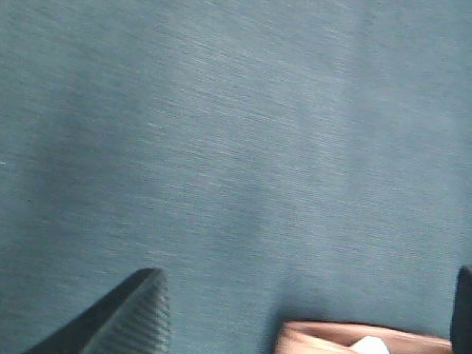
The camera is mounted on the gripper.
Check the wrist cam and decide if the hand goes up or down to aim at the towel at column 373, row 349.
A) down
B) up
A

How much left-right adjustment before the fingers are lined up with the towel at column 373, row 349?
A) left 4.0 centimetres
B) right 4.0 centimetres
B

Tell me the along-axis distance from the gripper's tips to the towel at column 373, row 349.
A) 23.5 centimetres
B) 9.8 centimetres
C) 15.2 centimetres
C

